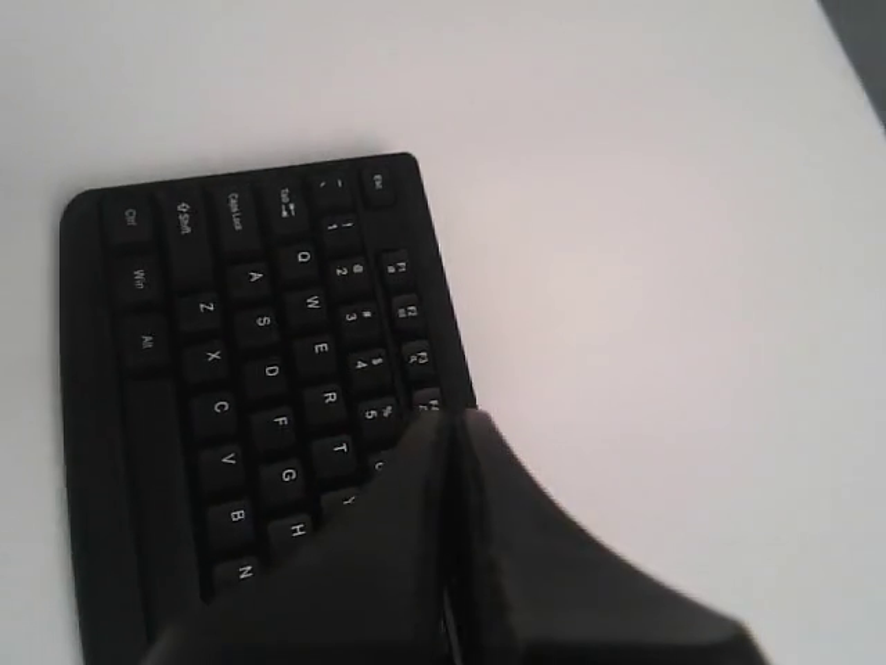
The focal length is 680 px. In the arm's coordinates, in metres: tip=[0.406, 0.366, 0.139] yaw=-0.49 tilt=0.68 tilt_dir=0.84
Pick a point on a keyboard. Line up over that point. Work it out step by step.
Keyboard: pixel (259, 331)
Spot straight below the gripper: (363, 504)
Error right in the image: about -0.042 m
Error up in the image: about 0.060 m
Image right, in the arm's axes = (cos(yaw), sin(yaw)) = (cos(-0.49), sin(-0.49)) = (0.882, -0.471)
Image up, in the arm's axes = (-sin(yaw), cos(yaw)) = (0.471, 0.882)
Move = error right * image right + error up * image up = -0.042 * (0.882, -0.471) + 0.060 * (0.471, 0.882) = (-0.009, 0.073) m
Target = tip + move = (0.406, 0.366) + (-0.009, 0.073) = (0.397, 0.439) m
Distance to move = sqrt((-0.009)^2 + 0.073^2) = 0.074 m
Lined up to begin with (within 0.02 m)? 0.074 >= 0.02, so no
